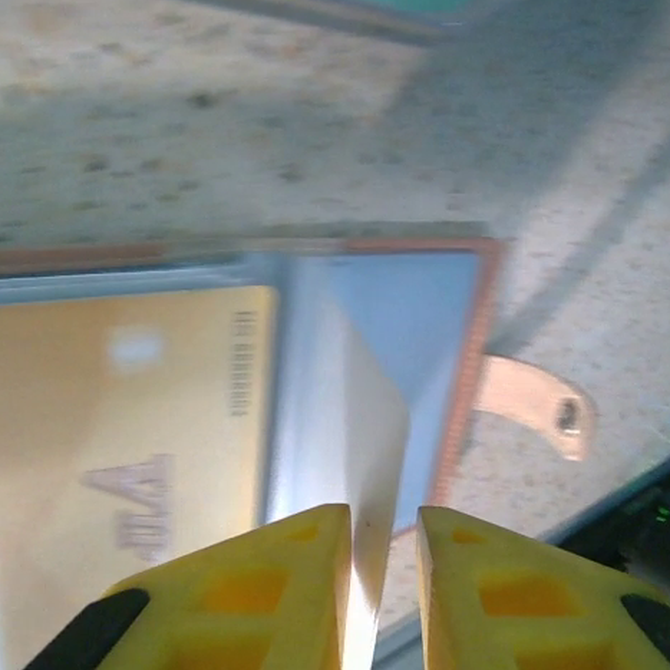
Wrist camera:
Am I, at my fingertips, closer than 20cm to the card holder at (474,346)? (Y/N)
Y

